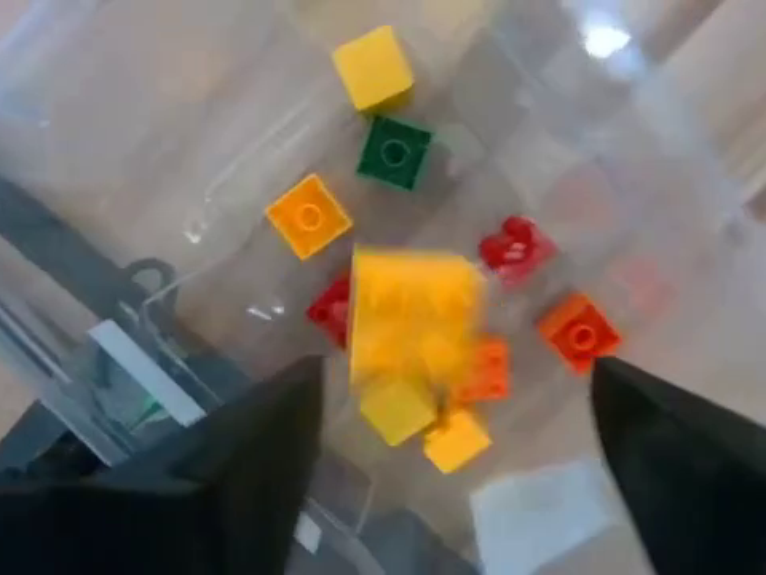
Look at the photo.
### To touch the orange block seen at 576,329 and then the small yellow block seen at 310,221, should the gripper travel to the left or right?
Left

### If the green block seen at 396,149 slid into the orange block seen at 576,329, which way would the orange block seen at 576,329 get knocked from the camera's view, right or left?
Right

